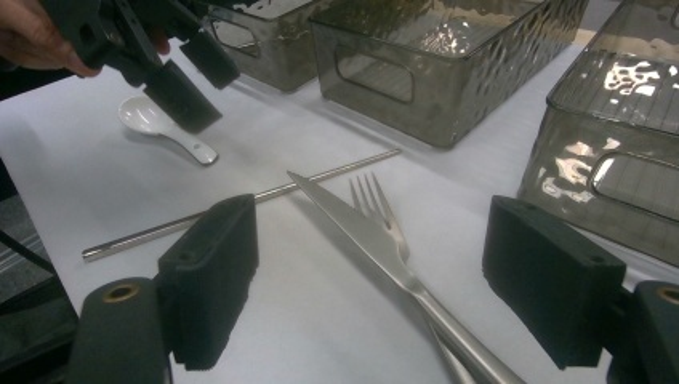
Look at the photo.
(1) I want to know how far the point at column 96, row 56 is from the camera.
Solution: Approx. 17.1 centimetres
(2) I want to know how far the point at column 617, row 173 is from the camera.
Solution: Approx. 21.7 centimetres
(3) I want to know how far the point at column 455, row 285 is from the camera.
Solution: Approx. 19.7 centimetres
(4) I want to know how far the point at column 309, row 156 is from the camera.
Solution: Approx. 29.1 centimetres
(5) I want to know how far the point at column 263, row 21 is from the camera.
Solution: Approx. 31.8 centimetres
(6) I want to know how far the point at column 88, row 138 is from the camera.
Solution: Approx. 34.4 centimetres
